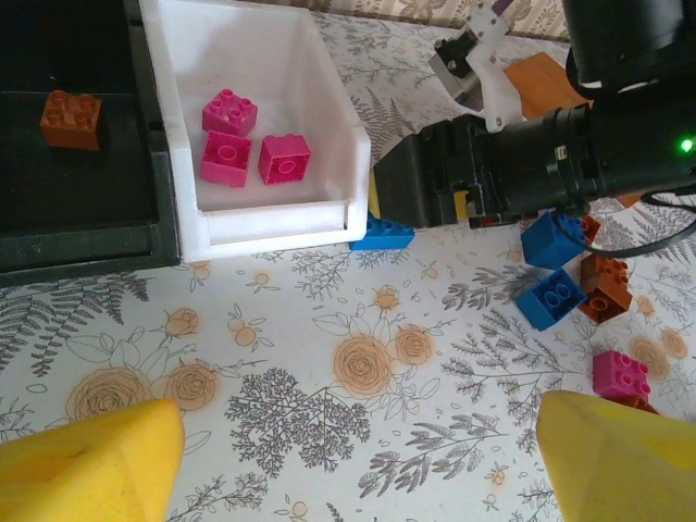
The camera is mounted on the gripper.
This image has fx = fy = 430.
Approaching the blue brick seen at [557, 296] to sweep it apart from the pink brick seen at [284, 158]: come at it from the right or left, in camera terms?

left

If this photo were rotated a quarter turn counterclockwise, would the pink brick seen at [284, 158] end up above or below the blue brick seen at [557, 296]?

below

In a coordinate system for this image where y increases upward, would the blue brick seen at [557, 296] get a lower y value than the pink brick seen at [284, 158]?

yes

